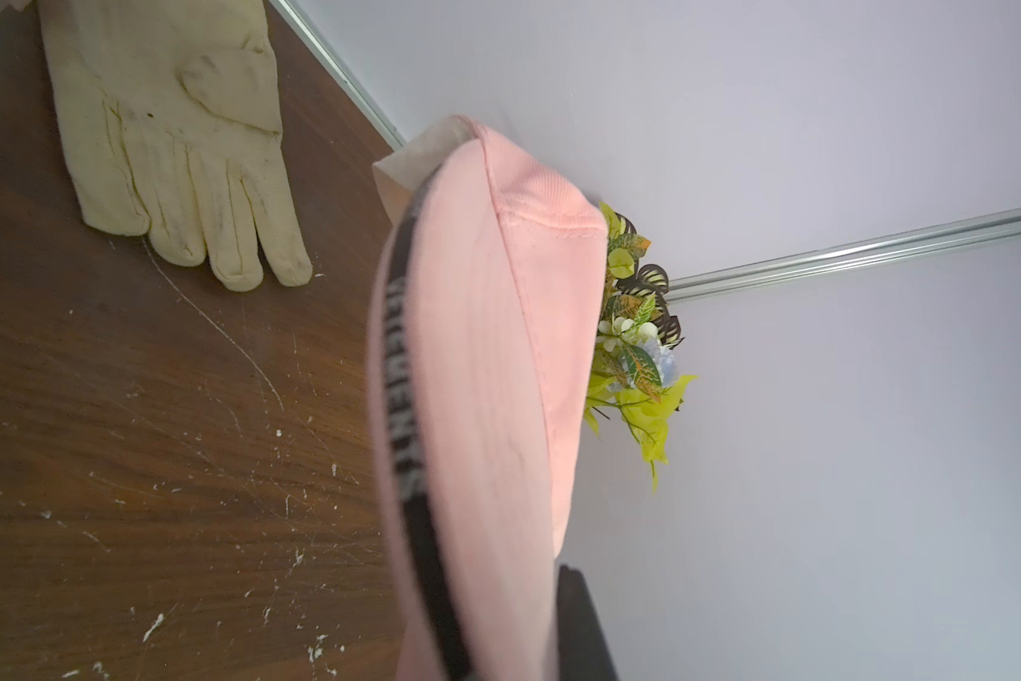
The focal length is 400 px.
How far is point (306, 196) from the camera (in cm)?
36.2
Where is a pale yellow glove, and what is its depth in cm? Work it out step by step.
Pixel: (157, 48)
Edge pixels: (63, 147), (278, 109)
Size in pixels = sqrt((278 - 63)**2 + (147 - 109)**2) = 218 px
True size ~ 14.4 cm
Depth = focal length * true size / size in pixels = 400 * 14.4 / 218 = 26.4 cm
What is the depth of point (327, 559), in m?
0.333
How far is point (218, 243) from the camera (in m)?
0.275
